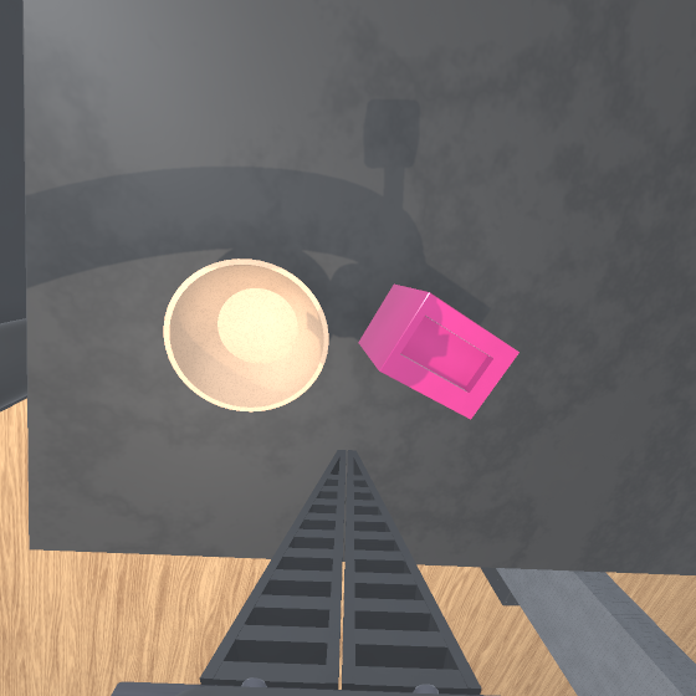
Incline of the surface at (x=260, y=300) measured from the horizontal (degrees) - 0 degrees
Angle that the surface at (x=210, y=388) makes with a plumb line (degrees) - 12 degrees
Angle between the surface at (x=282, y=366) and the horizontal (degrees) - 55 degrees
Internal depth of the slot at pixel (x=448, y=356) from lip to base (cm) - 0.7 cm
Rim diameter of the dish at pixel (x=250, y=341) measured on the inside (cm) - 10.5 cm
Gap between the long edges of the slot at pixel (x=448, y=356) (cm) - 3.1 cm
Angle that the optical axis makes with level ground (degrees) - 71 degrees
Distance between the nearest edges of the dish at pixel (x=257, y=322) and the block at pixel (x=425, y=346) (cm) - 3.4 cm
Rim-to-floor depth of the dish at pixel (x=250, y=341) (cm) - 4.5 cm
